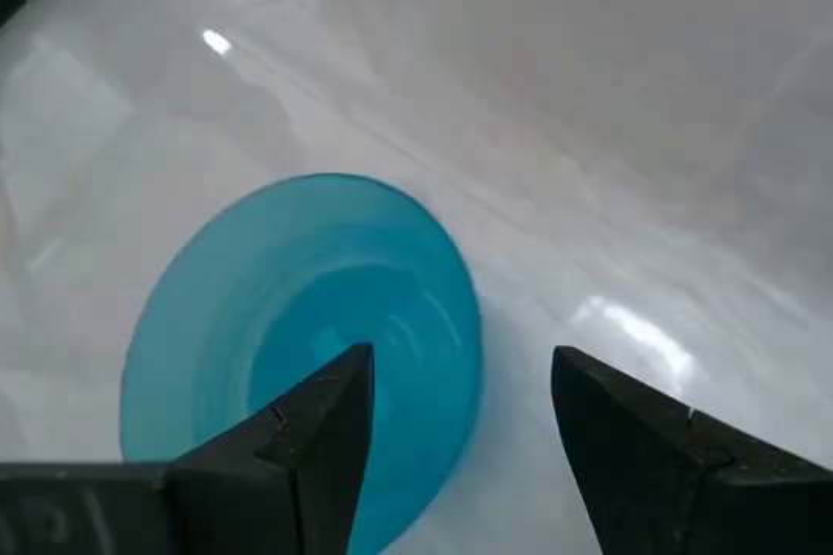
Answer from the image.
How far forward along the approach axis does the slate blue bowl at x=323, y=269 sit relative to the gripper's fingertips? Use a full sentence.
In the pointing direction, the distance still to close between the jaws and the slate blue bowl at x=323, y=269 is 0.081 meters.
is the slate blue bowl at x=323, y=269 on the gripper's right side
Nope.
